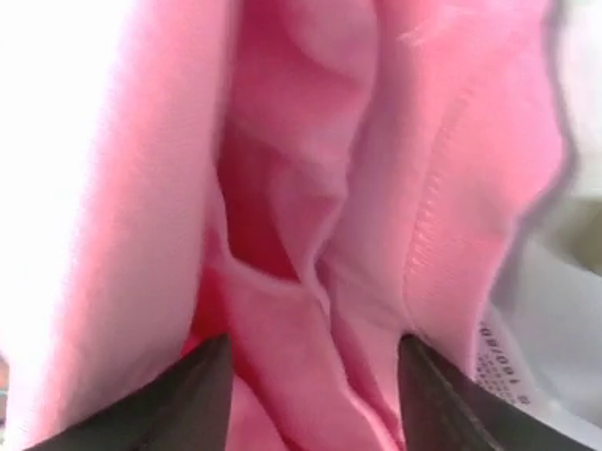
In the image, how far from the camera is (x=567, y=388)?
12.1 centimetres

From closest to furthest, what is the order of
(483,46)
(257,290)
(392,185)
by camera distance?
(483,46), (392,185), (257,290)

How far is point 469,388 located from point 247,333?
0.060 m

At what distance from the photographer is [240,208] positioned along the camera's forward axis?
0.453 feet

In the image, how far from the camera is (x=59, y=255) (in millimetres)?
103

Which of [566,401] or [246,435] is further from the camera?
[246,435]

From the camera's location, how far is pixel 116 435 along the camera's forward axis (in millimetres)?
85

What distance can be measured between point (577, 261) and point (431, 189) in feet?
0.092

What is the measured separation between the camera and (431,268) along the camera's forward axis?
11.9 cm

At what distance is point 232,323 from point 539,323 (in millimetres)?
69

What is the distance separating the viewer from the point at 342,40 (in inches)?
4.40

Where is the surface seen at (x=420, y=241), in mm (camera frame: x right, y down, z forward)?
(23, 3, 118)

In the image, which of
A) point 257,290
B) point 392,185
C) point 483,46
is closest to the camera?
point 483,46

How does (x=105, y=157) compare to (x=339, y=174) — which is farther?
(x=339, y=174)

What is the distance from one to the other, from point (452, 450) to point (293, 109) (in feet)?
0.223

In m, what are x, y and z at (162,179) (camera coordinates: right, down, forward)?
(-0.023, -0.008, 0.106)

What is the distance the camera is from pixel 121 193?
0.103 m

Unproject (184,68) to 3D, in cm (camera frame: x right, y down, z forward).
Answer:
(-1.9, -2.5, 10.4)

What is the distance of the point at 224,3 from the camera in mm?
107

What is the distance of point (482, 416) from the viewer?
9.1 cm

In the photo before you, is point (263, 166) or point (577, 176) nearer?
point (577, 176)

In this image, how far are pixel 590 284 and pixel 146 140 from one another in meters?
0.079

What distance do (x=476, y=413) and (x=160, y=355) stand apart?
0.061 metres
